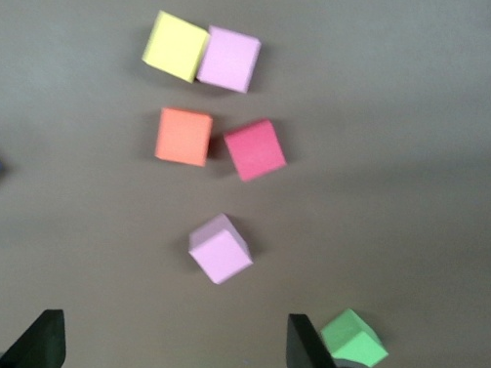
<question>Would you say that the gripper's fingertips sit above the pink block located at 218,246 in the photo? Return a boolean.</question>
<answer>False.</answer>
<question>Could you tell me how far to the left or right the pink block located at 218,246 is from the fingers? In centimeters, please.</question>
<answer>That's 3.4 centimeters right.</answer>
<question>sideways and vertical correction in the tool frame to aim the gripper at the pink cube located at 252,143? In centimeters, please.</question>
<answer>The gripper should go 7.5 centimeters right and 9.2 centimeters up.</answer>
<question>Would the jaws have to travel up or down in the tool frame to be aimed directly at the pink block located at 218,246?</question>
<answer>Move down.</answer>
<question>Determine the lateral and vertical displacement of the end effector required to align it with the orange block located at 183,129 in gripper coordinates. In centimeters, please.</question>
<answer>Shift 1.2 centimeters left and 11.0 centimeters up.</answer>
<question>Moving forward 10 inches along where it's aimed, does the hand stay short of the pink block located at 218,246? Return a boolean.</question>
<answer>True</answer>
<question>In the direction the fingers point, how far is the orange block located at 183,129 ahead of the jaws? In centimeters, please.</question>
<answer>31.6 centimeters in the pointing direction.</answer>
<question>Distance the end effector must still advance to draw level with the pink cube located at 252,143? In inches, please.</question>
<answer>Estimated 12.5 inches.</answer>
